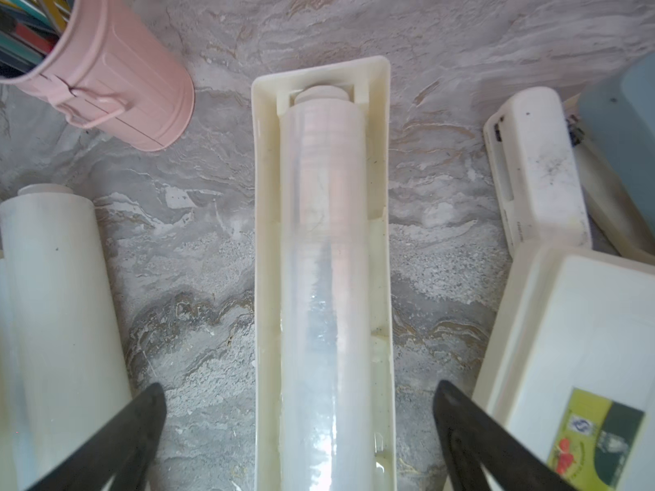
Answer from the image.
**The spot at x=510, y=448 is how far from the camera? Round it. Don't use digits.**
Seven centimetres

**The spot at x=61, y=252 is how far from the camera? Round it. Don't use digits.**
Twenty-one centimetres

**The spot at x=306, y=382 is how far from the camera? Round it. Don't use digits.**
Seventeen centimetres

